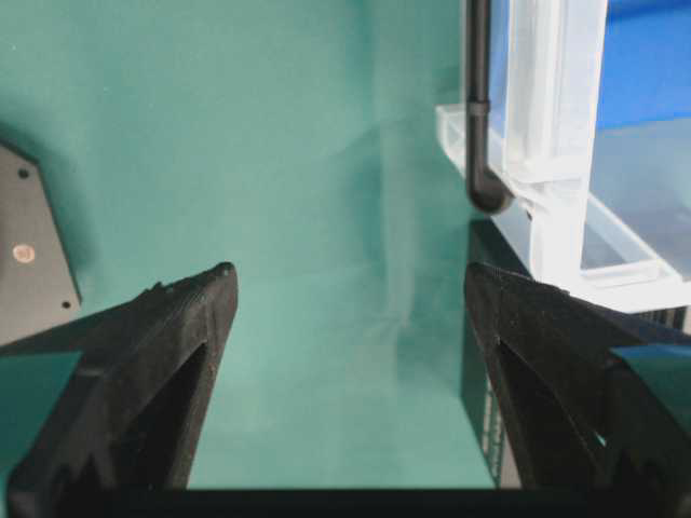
Where along the depth axis is the point at (125, 214), counting from the camera (m)? Leave out the unit.

0.373

Where along the depth axis is the point at (265, 328), counting from the camera (m)? Leave out the unit.

0.422

Where along the depth axis is the point at (614, 167), counting from the camera (m)? Leave out the unit.

0.356

